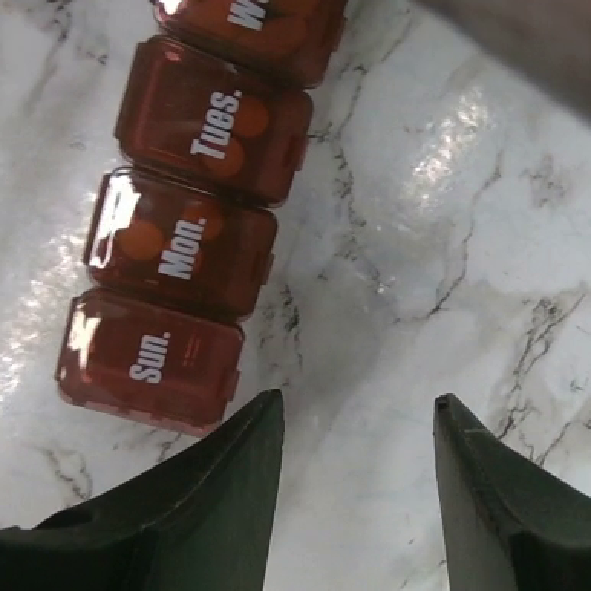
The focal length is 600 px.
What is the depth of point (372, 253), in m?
0.17
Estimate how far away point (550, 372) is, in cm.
20.4
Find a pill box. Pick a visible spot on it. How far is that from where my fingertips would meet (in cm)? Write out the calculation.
Where the fingertips would meet: pixel (358, 404), depth ≈ 14.9 cm
Pill box: pixel (140, 360), depth ≈ 14.0 cm
Forward = object depth - fingertip depth = 14.0 - 14.9 = -0.9 cm
Right of the fingertips ≈ -5.1 cm
Down from the fingertips ≈ -1.1 cm
Total distance = √(forward² + right² + down²) = √((-0.9)² + (-5.1)² + (-1.1)²) = 5.3 cm
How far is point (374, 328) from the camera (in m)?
0.18
